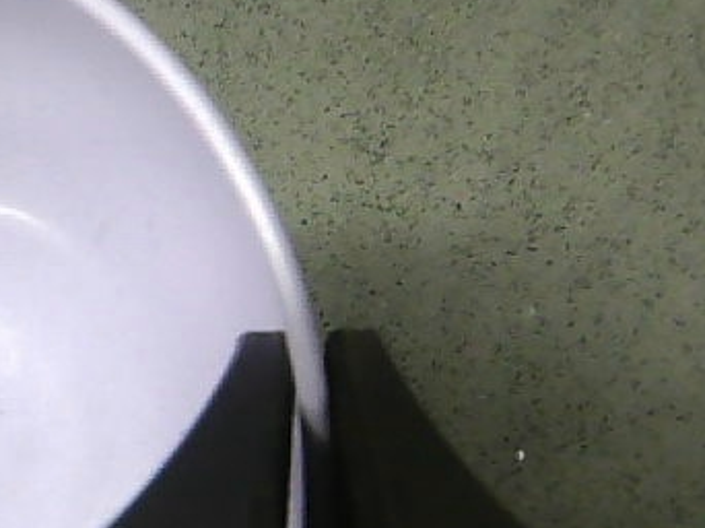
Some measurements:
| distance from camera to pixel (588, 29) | 17.5 inches |
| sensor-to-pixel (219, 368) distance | 6.0 inches |
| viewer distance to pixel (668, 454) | 14.3 inches |
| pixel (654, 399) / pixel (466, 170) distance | 4.3 inches |
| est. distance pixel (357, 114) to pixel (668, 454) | 6.8 inches |
